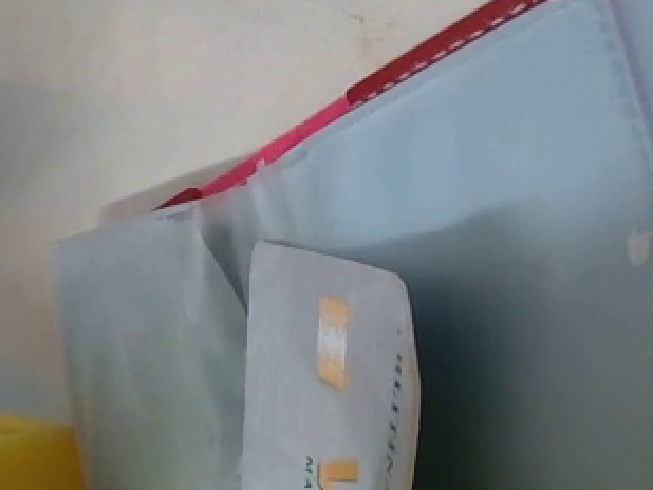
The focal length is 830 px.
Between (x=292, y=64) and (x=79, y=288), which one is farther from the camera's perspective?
(x=79, y=288)

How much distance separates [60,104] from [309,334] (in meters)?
0.109

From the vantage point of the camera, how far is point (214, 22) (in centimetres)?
14.2

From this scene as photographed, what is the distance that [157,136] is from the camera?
158 millimetres

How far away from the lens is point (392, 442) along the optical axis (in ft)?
0.298

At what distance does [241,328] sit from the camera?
12.7 cm

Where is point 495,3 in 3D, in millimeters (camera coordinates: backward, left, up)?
(-96, -20, 28)

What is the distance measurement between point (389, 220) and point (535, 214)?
0.022 metres

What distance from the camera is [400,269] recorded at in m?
0.104

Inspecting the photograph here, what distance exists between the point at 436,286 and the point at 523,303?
13 millimetres

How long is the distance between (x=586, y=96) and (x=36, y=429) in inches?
5.32

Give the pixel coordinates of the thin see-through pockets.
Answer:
(146, 366)

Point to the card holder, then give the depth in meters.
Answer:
(601, 260), 0.084 meters

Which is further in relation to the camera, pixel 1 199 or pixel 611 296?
pixel 1 199

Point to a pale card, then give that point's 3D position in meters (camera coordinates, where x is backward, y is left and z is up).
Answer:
(328, 387), at (-0.102, 0.000, -0.018)

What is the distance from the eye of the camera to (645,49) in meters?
0.081

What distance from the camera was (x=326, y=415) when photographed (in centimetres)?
10.3

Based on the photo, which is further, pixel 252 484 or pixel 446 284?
pixel 252 484

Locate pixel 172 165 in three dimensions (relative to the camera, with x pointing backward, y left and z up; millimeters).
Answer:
(-154, 28, 14)

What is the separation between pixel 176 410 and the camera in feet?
0.450
